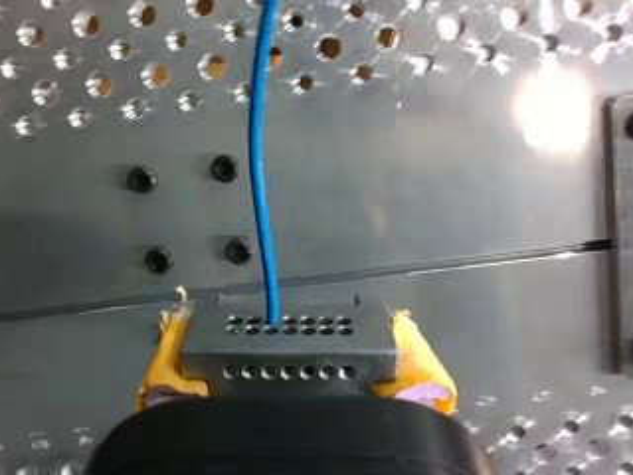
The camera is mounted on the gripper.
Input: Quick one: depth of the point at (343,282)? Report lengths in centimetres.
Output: Roughly 22.0 centimetres.
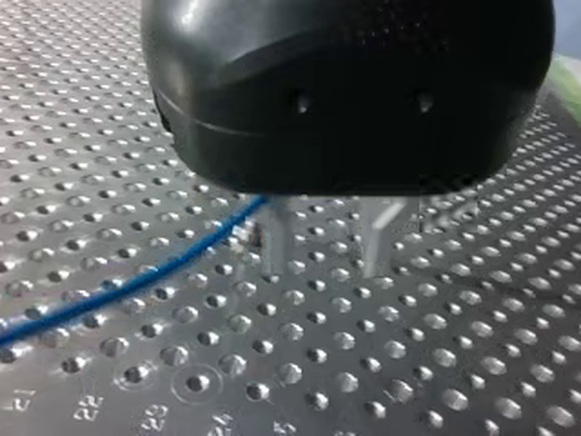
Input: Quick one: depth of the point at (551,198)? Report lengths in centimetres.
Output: Roughly 34.7 centimetres.
